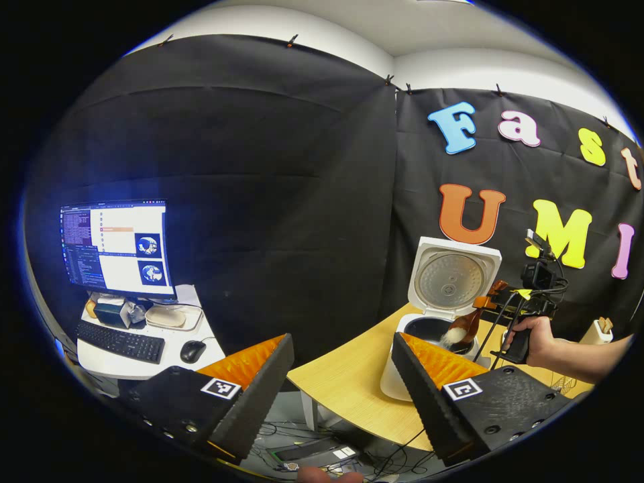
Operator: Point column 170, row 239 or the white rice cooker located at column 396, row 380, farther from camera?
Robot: point column 170, row 239
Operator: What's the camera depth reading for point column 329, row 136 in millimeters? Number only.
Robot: 770
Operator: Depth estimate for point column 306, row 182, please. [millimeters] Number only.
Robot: 779
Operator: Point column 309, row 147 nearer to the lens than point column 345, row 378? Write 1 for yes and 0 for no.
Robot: 0
